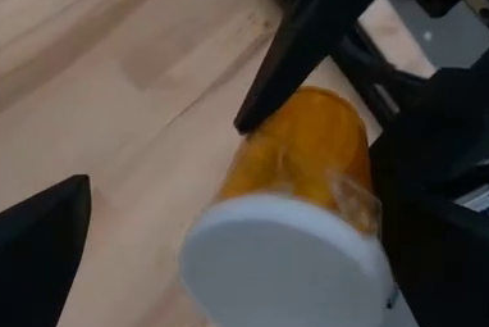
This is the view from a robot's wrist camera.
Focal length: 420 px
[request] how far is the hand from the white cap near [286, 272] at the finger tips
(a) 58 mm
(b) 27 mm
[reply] (b) 27 mm
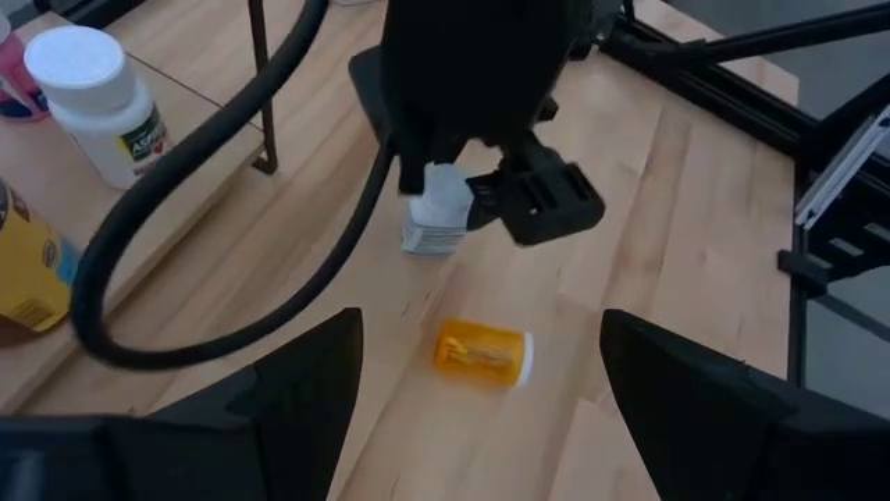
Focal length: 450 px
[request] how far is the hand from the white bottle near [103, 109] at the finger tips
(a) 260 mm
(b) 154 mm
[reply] (a) 260 mm
